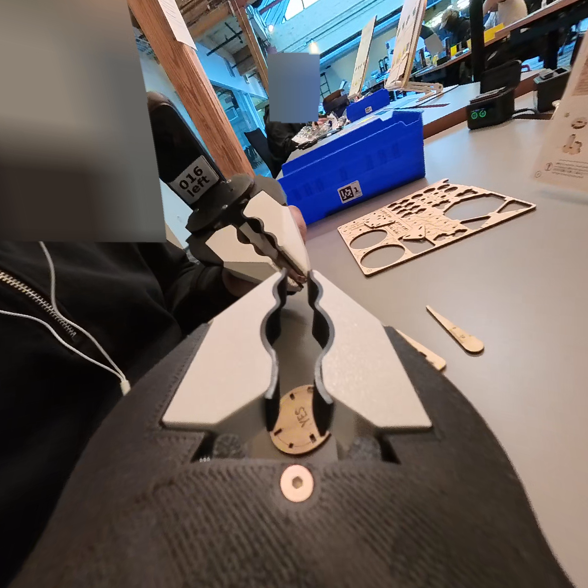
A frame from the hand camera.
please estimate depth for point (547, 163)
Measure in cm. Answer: Approx. 27.9 centimeters.
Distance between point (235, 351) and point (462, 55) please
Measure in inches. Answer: Approx. 184.5 inches.
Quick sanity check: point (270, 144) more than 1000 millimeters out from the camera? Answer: Yes.
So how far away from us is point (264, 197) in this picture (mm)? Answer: Approx. 212 millimeters.
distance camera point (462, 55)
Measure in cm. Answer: Approx. 320.6 centimeters.
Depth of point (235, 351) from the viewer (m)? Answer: Approx. 0.084 meters.
